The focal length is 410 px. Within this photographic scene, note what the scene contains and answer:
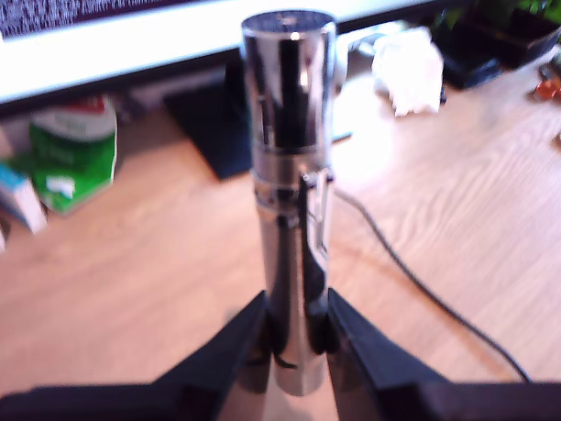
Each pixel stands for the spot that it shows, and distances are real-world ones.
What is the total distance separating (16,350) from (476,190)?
0.448m

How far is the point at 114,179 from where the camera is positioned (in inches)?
17.60

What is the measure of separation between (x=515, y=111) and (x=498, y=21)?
153mm

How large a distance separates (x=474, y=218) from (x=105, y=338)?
0.355 m

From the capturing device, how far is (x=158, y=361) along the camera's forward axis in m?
0.311

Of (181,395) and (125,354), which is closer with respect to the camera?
(181,395)

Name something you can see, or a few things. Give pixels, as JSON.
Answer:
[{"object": "shiny chrome-silver metallic laser pointer", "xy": [289, 179]}]

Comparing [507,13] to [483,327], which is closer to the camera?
[483,327]

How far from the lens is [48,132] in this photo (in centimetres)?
45.8

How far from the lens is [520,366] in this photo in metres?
0.308

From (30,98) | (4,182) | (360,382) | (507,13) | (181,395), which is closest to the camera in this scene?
(181,395)

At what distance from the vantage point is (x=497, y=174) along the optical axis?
464 mm

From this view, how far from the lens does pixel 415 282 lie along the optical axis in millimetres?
361

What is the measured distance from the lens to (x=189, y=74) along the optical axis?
1.277 feet

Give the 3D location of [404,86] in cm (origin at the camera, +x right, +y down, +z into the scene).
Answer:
(16.3, -16.3, 54.6)

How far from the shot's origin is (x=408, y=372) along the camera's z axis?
81mm

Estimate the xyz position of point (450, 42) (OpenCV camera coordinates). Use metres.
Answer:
(0.258, -0.255, 0.633)

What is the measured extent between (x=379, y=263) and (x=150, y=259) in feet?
0.681
